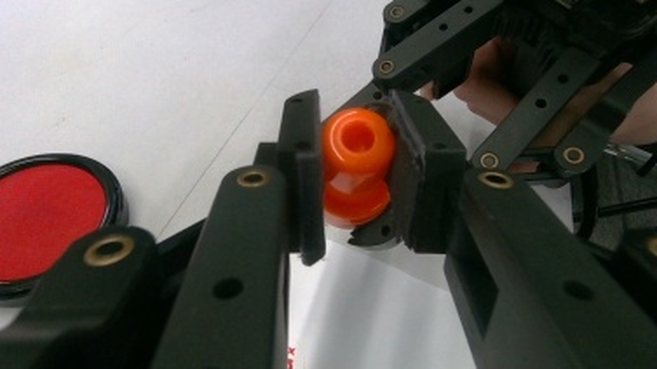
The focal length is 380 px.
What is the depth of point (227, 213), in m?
0.066
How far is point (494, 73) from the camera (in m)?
0.169
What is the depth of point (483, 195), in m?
0.071
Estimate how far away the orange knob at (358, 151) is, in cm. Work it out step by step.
Physical span ≈ 3.2 cm
Opposite edges: (358, 108), (358, 223)
Apparent span = 223 - 108 = 115 px
Distance from the camera = focal length × physical span / apparent span = 380 × 3.2 / 115 = 10.6 cm
